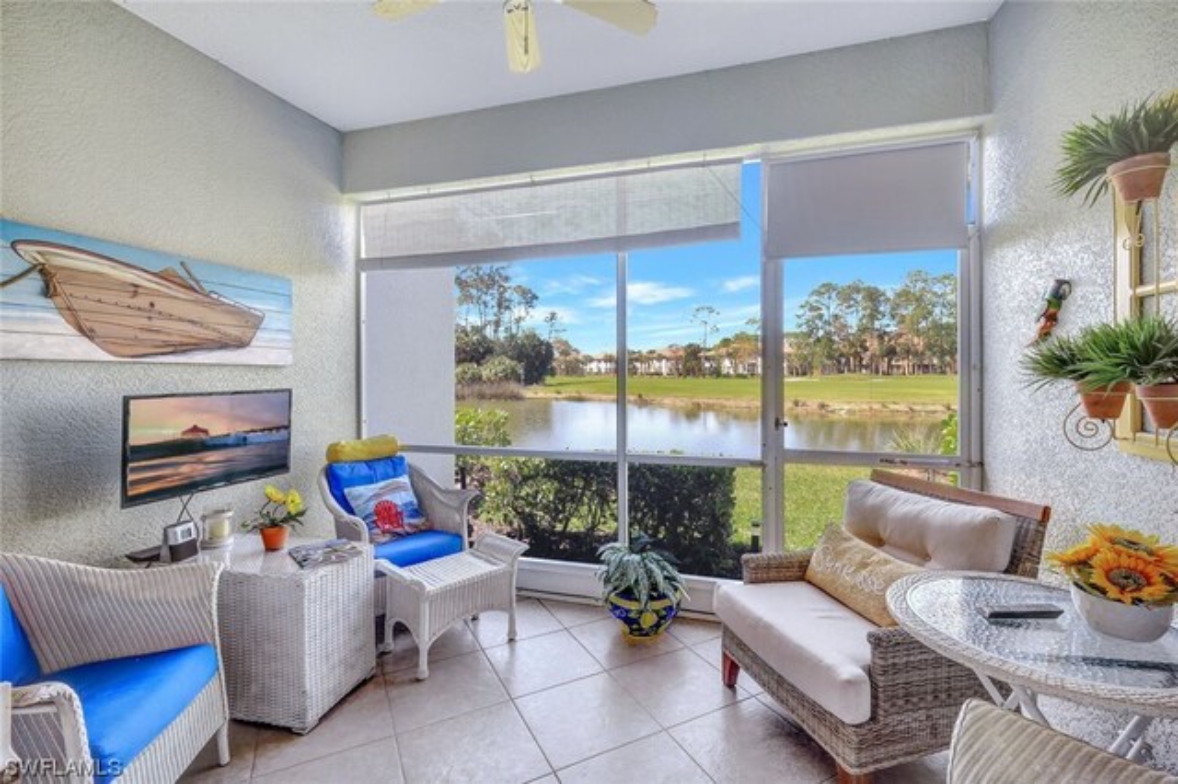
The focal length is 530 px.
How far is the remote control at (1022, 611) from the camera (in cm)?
137.1
